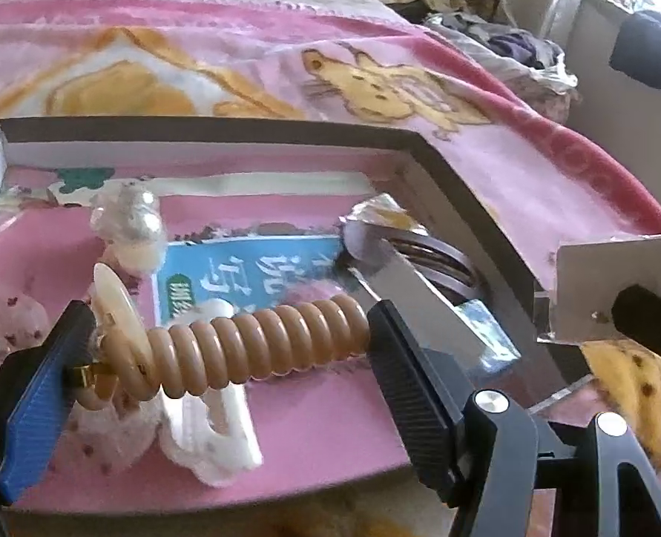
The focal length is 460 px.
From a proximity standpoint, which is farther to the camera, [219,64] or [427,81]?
[427,81]

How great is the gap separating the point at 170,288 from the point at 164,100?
20.3 centimetres

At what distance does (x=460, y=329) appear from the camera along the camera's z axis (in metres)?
0.216

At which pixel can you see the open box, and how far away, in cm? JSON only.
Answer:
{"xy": [465, 197], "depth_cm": 30.4}

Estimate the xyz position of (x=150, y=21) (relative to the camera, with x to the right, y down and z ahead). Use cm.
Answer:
(-20.5, -29.1, 45.2)

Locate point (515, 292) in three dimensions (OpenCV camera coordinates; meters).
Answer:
(0.114, 0.018, 0.265)

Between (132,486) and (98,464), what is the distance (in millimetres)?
33

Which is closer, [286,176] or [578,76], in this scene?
[286,176]

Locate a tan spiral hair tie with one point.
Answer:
(257, 340)

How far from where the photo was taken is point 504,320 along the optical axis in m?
0.269

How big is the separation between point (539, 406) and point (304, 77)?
0.391 metres

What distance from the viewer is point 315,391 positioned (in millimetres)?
207

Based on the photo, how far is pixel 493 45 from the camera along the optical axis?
1.273m

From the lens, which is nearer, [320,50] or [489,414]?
[489,414]

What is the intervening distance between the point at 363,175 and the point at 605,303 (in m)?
0.215

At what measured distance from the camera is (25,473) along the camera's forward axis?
0.209ft

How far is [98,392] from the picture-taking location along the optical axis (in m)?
0.093

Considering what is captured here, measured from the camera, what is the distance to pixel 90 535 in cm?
13.1

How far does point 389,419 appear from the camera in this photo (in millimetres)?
209
